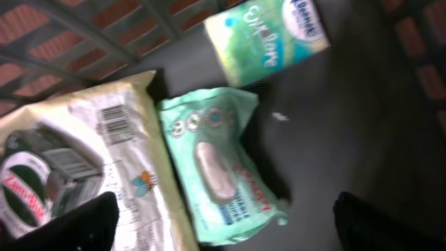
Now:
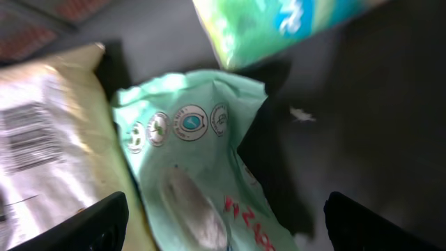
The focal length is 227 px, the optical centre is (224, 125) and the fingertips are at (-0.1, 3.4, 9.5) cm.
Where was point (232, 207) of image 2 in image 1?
[238, 168]
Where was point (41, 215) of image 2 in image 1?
[123, 172]
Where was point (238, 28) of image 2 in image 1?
[242, 64]
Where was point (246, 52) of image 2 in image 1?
[246, 77]
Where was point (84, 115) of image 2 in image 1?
[145, 114]
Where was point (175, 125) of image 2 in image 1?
[204, 118]
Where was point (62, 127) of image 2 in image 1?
[134, 120]
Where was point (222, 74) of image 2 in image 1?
[232, 90]
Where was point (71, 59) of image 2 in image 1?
[139, 80]
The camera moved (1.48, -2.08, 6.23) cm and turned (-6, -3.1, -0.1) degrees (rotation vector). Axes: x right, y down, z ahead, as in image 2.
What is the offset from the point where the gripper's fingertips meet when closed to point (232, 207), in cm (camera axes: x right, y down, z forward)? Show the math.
In image 1: (238, 168)
Lens distortion: small
Without the rotation = (238, 168) rotated by (6, 3.1, 0.1) degrees = (250, 144)
Shift in y = 144 − 207 = -63 px
Pixels from centre = 144 − 125 = 19 px
Depth = (focal length × move down − pixels from centre × move ahead) ÷ shift = (227 × (-2.08) − 19 × 6.23) ÷ (-63) = (-472.16 − 118.37) ÷ (-63) = -590.53 ÷ (-63) = 9.4 cm
Right of the camera = (x − centre x) × depth ÷ focal length = (232 − 224) × 9.4 ÷ 227 = 0.3 cm
Down from the camera = (y − centre y) × depth ÷ focal length = (207 − 125) × 9.4 ÷ 227 = 3.4 cm
From the fingertips = (right, down, depth) − fingertips = (0.3, 3.4, 9.4) − (-0.1, 3.4, 9.5) = (0.4, 0.0, -0.1) cm
Between the fingers? yes
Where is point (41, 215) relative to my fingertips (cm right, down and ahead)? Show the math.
In image 1: (123, 172)
Lens distortion: small
Without the rotation = (123, 172) rotated by (6, 3.1, 0.1) degrees = (139, 147)
Shift in x = 139 − 41 = 98 px
Pixels from centre = 139 − 224 = -85 px
Depth = (focal length × move right − pixels from centre × move ahead) ÷ shift = (227 × 1.48 − (-85) × 6.23) ÷ 98 = (335.96 − (-529.55)) ÷ 98 = 865.51 ÷ 98 = 8.8 cm
Right of the camera = (x − centre x) × depth ÷ focal length = (41 − 224) × 8.8 ÷ 227 = -7.1 cm
Down from the camera = (y − centre y) × depth ÷ focal length = (215 − 125) × 8.8 ÷ 227 = 3.5 cm
From the fingertips = (right, down, depth) − fingertips = (-7.1, 3.5, 8.8) − (-0.1, 3.4, 9.5) = (-7.0, 0.1, -0.7) cm
Between the fingers? no
